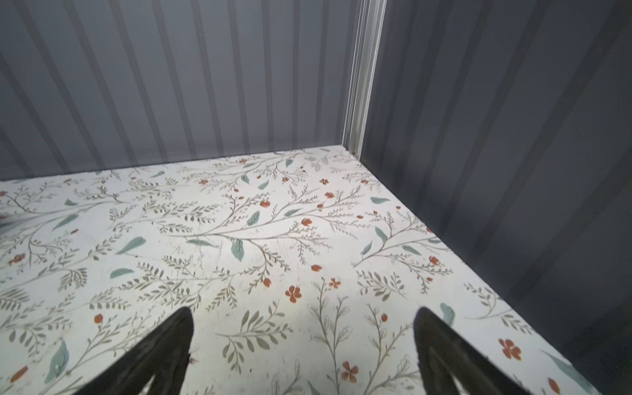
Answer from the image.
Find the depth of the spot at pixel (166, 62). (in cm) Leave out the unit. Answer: 38.6
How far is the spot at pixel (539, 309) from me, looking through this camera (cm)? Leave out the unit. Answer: 23.9
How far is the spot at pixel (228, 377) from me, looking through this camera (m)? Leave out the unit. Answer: 0.174
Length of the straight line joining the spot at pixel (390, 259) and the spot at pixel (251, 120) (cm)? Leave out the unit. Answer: 37.8
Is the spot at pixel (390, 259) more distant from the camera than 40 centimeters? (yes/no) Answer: No.
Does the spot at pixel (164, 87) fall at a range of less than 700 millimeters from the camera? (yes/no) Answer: Yes.
